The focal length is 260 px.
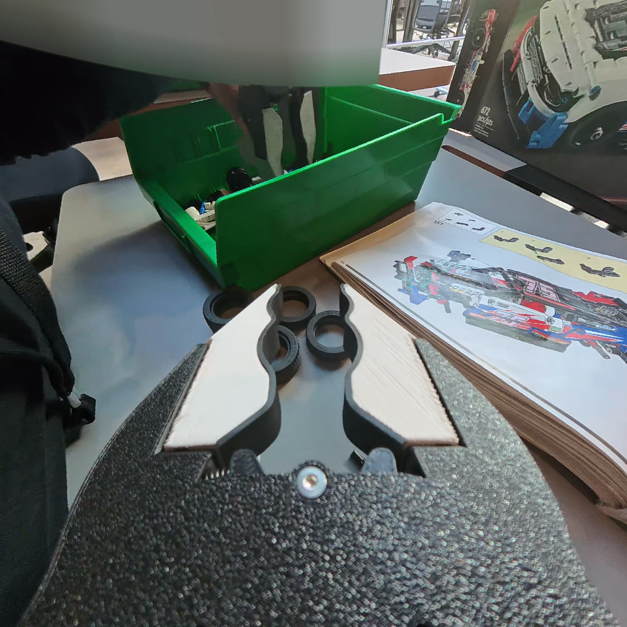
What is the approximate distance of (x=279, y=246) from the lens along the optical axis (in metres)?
0.232

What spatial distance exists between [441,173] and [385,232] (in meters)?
0.182

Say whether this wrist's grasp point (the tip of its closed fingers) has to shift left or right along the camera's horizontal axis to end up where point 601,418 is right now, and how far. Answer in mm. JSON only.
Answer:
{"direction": "right", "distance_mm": 154}

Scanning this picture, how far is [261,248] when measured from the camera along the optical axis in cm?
22.0

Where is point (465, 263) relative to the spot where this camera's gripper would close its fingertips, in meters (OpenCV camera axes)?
(0.141, -0.032, 0.090)

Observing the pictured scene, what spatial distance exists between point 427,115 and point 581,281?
0.749ft

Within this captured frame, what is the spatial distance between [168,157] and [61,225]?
16.4 centimetres

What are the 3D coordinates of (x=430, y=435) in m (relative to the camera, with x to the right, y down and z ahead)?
(0.028, 0.030, 0.064)

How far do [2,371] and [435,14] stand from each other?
5697mm

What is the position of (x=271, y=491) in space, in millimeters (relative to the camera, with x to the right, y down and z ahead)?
(-8, 34, 50)

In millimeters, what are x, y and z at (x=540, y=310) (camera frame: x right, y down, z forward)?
(171, -2, 197)

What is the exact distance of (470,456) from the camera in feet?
0.197

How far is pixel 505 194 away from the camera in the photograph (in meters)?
0.358

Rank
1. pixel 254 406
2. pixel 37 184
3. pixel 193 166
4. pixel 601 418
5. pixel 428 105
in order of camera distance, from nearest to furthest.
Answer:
pixel 254 406 < pixel 601 418 < pixel 428 105 < pixel 193 166 < pixel 37 184

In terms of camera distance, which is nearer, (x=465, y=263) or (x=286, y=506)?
(x=286, y=506)

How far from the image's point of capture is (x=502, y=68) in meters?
0.401

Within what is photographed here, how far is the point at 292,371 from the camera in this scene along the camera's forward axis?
0.631ft

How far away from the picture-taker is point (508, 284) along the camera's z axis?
0.711ft

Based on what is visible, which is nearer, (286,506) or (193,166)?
(286,506)

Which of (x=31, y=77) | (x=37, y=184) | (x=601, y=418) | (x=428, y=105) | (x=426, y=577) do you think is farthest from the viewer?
(x=37, y=184)

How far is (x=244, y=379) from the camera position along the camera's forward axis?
79 mm

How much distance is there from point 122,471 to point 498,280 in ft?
0.866

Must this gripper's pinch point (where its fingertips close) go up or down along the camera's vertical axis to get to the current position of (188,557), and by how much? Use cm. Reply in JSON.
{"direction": "down", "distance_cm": 5.3}

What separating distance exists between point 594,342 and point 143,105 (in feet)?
1.457

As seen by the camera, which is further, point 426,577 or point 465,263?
point 465,263

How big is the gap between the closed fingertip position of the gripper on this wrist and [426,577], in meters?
0.126

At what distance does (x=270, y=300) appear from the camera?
11.9cm
